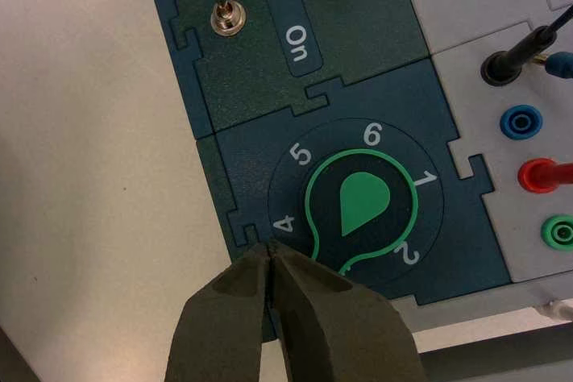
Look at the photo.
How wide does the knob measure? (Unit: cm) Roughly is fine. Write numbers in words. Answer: four centimetres
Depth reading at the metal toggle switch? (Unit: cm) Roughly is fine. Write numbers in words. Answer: sixteen centimetres
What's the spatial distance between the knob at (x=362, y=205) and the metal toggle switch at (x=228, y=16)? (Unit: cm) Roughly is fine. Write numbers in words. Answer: ten centimetres
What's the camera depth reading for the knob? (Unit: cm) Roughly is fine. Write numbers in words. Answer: thirteen centimetres
